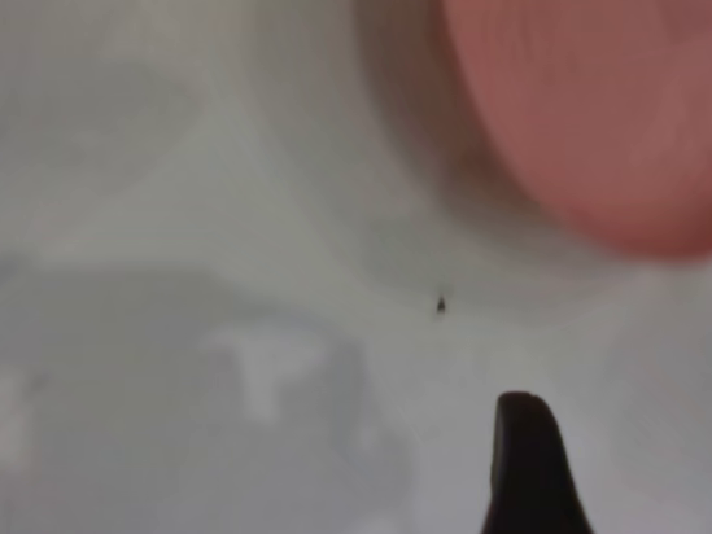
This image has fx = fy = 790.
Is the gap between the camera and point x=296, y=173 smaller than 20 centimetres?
No.
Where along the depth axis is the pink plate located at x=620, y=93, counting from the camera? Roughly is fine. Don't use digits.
Thirty-two centimetres.
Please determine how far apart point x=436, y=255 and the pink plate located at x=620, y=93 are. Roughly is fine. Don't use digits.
Ten centimetres.
